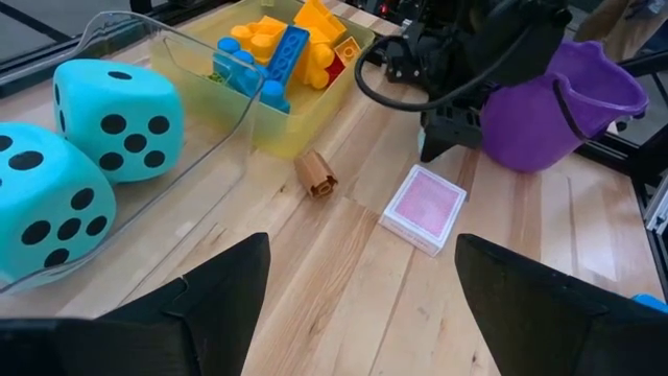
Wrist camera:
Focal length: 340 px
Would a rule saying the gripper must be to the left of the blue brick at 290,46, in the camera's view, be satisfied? No
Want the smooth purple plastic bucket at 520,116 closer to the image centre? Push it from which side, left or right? Right
